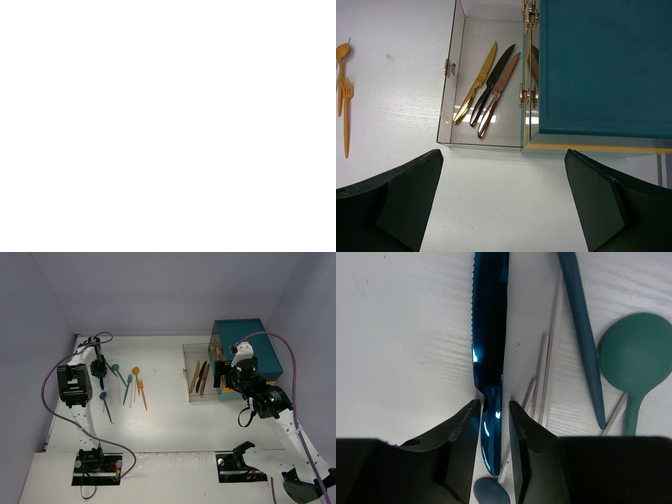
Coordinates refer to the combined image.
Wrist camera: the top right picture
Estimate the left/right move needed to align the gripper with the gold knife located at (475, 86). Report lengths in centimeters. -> That's 6.2 cm to the left.
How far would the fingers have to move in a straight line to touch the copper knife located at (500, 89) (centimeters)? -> Something like 32.3 cm.
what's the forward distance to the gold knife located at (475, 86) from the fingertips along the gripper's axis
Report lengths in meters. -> 0.284 m forward.
